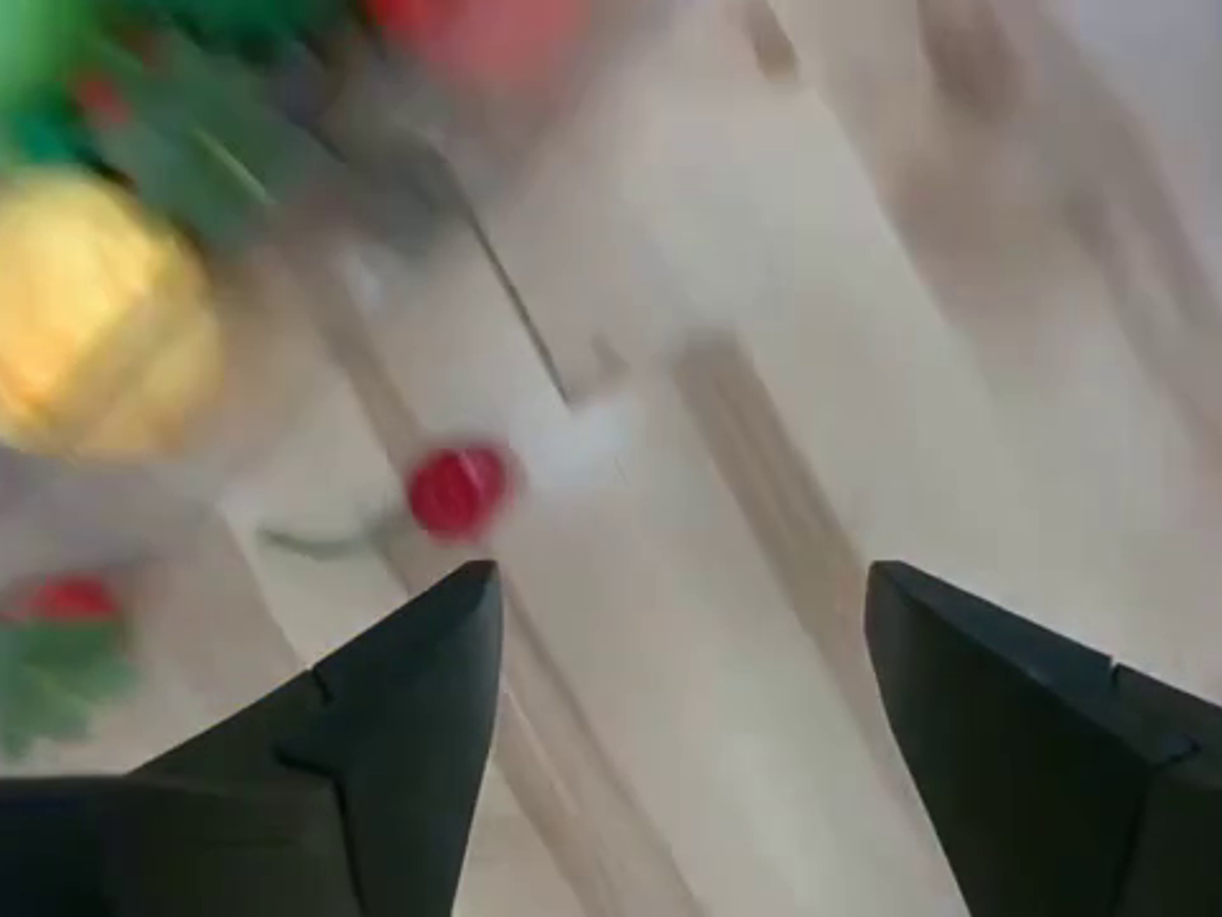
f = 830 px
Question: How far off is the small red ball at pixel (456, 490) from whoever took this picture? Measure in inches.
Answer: 7.2 in

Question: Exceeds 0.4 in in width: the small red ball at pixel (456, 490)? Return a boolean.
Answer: true

